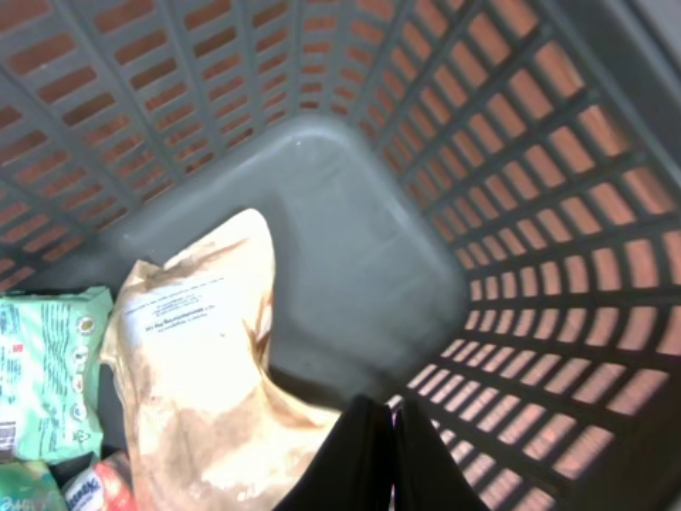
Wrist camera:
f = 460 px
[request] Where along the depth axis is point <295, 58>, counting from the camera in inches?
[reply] 12.2 inches
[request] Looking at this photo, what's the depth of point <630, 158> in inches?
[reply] 7.7 inches
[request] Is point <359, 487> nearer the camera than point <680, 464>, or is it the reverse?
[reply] Point <359, 487>
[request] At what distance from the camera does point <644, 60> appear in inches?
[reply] 6.7 inches
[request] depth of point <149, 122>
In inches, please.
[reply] 10.9 inches
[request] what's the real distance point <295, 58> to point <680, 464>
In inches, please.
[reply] 11.7 inches
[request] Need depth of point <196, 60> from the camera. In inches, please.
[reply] 10.0 inches
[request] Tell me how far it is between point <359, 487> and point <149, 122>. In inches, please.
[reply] 10.5 inches
